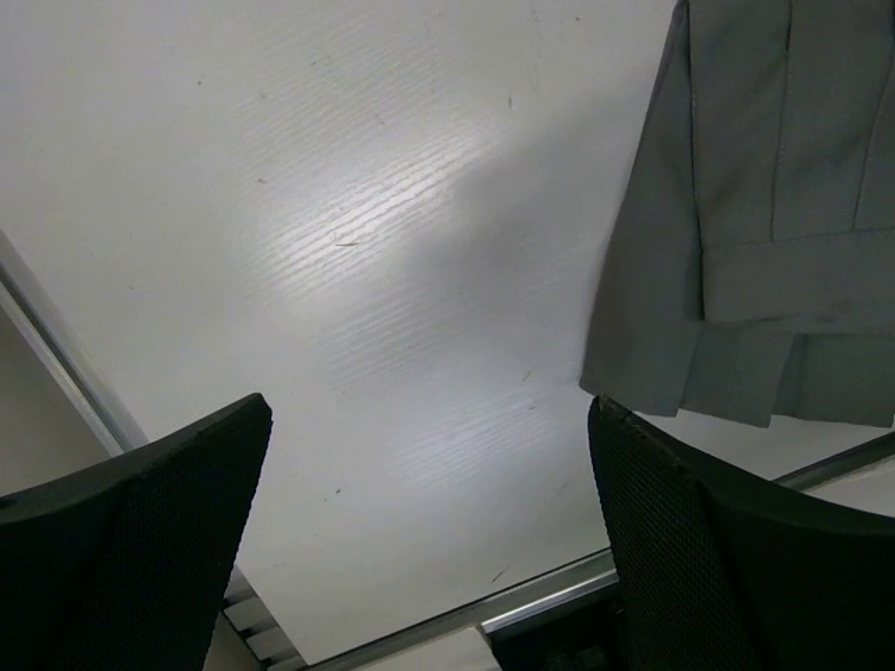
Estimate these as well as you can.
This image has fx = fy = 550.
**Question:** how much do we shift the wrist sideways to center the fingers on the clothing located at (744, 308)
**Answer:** 16.3 centimetres to the right, more or less.

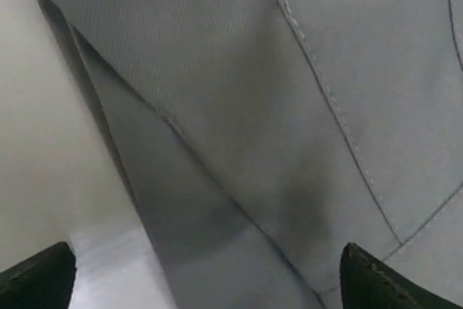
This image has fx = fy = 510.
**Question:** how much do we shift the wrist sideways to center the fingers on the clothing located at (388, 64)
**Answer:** 5.9 centimetres to the right, more or less.

